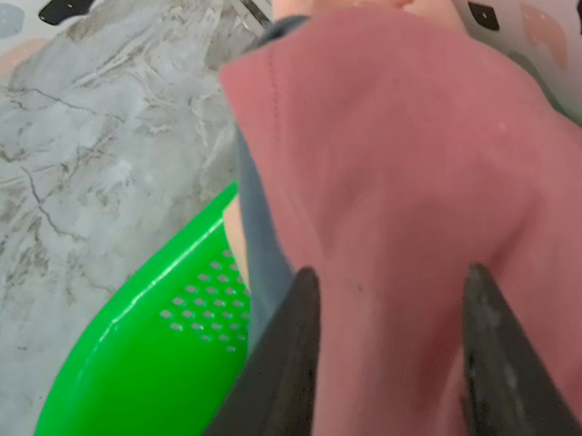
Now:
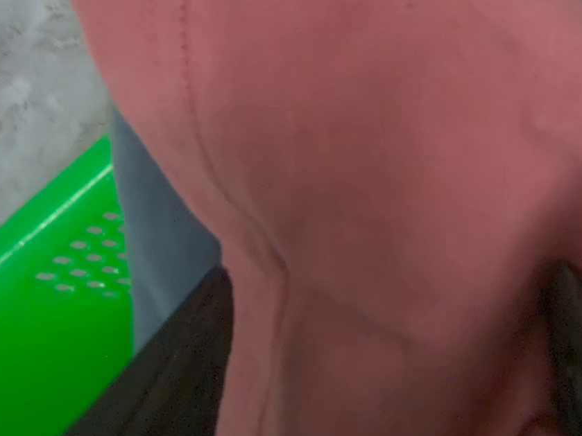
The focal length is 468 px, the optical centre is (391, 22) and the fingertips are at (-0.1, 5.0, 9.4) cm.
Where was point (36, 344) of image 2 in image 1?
[155, 373]
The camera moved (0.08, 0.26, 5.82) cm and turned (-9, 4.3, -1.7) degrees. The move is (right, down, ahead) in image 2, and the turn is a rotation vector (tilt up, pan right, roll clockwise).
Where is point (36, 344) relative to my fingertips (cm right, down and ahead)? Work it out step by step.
Match in image 1: (155, 373)
Lens distortion: small
Corrected for the turn = (155, 373) rotated by (9, -4.3, 1.7) degrees = (126, 274)
Parallax in x = 126 - 36 = 90 px
Pixels from centre = 126 - 391 = -265 px
Depth = (focal length × move right - pixels from centre × move ahead) / parallax = (468 × 0.08 - (-265) × 5.82) / 90 = (37.44 - (-1542.3)) / 90 = 1579.74 / 90 = 17.6 cm
Right of the camera ≈ -13.4 cm
Down from the camera ≈ 11.4 cm
Offset = (right, down, depth) - fingertips = (-13.4, 11.4, 17.6) - (-0.1, 5.0, 9.4) = (-13.3, 6.4, 8.2) cm
Between the fingers? no
